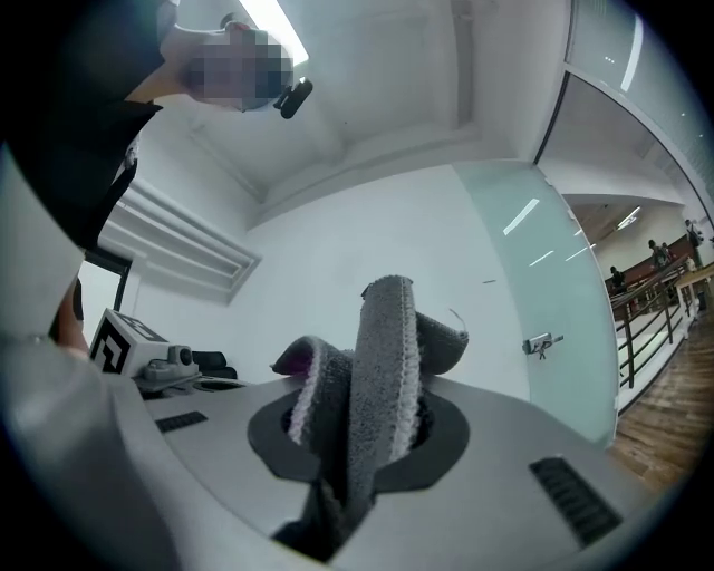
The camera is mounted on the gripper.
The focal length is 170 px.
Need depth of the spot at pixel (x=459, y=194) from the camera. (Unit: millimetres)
approx. 1068 millimetres
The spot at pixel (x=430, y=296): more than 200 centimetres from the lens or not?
no
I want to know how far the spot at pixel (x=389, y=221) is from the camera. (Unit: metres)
approx. 1.18 metres
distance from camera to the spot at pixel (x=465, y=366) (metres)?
approx. 0.80 metres
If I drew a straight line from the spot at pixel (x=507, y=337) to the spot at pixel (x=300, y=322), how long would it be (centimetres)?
approx. 136 centimetres
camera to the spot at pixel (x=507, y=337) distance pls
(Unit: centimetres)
approx. 75 centimetres
